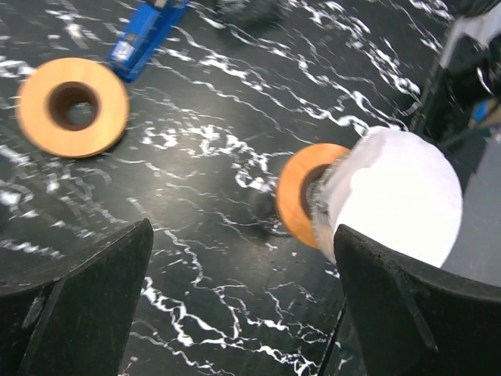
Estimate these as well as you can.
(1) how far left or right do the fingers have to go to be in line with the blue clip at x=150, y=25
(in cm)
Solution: Left by 11.6 cm
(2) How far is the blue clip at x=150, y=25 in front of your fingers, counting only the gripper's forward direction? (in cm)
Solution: 31.1 cm
